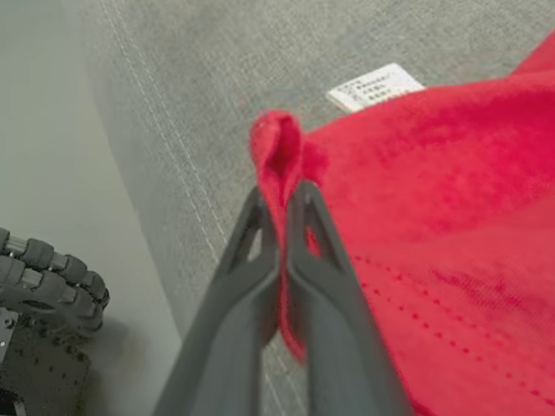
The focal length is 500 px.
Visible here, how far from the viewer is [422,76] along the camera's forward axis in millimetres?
177

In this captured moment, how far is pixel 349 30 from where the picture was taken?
19.5 centimetres

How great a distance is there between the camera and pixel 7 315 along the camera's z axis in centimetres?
34.2

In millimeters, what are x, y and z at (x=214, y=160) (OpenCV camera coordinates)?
(-24, -18, 191)

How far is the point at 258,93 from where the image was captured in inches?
7.65

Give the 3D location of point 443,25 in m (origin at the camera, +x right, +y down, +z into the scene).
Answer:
(0.064, -0.069, 0.186)

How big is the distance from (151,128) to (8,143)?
0.479 m

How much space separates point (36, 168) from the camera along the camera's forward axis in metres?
0.584

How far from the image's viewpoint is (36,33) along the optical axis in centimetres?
71.6

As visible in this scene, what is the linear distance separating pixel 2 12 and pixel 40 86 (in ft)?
0.629

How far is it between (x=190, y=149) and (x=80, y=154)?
450 millimetres

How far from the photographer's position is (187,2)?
230 mm

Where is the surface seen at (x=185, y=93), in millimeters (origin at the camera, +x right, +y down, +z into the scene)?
(-39, -49, 210)

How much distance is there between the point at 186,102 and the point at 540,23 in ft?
0.460

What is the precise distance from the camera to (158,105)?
216mm

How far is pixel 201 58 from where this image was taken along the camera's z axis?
213 mm

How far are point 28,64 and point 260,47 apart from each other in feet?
1.981

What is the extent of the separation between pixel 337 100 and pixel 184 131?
0.065 meters
